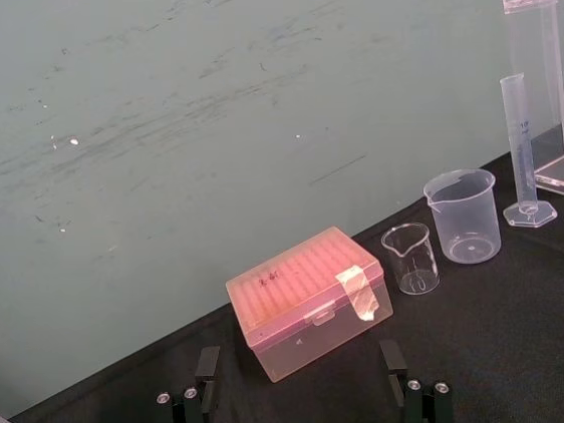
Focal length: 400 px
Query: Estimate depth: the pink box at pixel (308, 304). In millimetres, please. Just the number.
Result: 313
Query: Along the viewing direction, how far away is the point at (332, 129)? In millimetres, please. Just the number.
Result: 672
